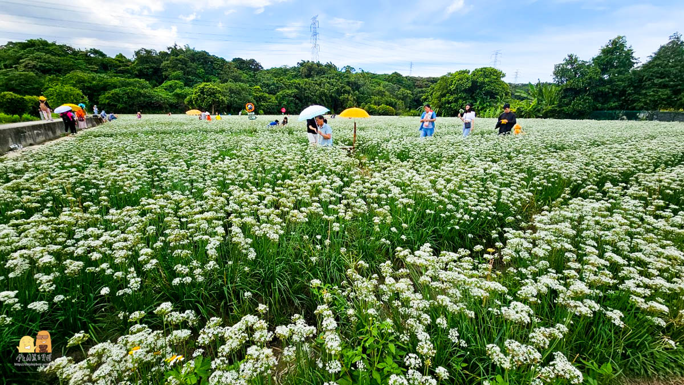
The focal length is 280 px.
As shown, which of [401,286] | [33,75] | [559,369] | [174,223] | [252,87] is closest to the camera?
[559,369]

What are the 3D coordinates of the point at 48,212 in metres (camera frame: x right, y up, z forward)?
(-5.11, -0.34, 4.86)

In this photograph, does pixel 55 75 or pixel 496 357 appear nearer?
pixel 496 357

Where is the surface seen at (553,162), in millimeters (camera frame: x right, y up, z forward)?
(6624, 957, 8734)

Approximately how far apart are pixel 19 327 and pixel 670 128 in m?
35.9

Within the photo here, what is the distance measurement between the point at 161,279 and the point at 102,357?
4.72 feet

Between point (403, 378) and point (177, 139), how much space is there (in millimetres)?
15297

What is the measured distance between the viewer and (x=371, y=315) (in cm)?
276

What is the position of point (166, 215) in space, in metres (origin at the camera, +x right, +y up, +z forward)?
(-3.30, -0.43, 5.22)

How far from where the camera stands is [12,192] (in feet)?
18.6

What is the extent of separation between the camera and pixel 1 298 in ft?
8.52

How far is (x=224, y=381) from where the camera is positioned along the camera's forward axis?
1.98m

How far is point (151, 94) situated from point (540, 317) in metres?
75.9

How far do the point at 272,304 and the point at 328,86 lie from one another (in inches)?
3019

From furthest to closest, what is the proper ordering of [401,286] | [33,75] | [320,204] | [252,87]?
[252,87] → [33,75] → [320,204] → [401,286]

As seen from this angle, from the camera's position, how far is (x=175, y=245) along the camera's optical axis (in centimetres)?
418

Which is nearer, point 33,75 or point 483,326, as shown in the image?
point 483,326

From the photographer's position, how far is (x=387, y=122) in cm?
3100

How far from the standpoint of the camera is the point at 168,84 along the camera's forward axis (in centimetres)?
7425

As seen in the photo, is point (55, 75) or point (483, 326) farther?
point (55, 75)

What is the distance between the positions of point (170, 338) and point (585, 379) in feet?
12.0

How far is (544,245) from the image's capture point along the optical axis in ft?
12.7

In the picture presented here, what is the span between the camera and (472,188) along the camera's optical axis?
633 centimetres
